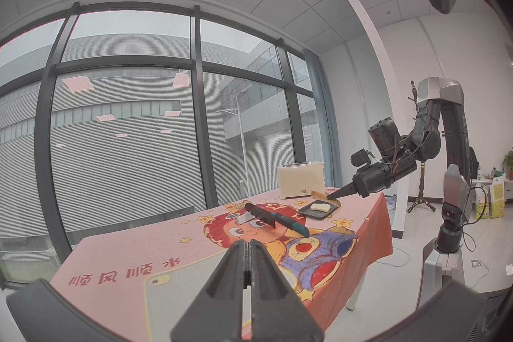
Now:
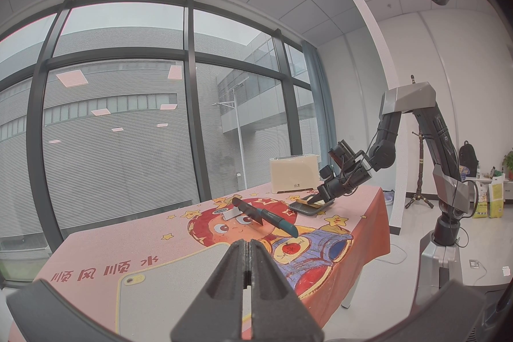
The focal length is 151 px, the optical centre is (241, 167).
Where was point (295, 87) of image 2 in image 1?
[298, 95]
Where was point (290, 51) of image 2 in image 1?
[292, 59]
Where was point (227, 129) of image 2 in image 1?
[230, 135]
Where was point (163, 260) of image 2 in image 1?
[185, 262]
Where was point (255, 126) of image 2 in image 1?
[258, 133]
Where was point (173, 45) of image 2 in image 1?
[179, 53]
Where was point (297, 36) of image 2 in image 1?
[299, 44]
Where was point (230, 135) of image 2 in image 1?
[232, 142]
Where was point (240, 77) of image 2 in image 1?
[243, 85]
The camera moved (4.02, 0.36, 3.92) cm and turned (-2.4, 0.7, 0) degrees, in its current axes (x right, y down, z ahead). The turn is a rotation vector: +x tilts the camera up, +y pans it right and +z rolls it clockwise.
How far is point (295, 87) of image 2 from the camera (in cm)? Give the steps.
Match in image 1: (298, 95)
Lens distortion: too large to triangulate
Depth ~ 210.3 cm
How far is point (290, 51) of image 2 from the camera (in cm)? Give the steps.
Match in image 1: (292, 59)
Lens distortion: too large to triangulate
Depth ~ 210.1 cm
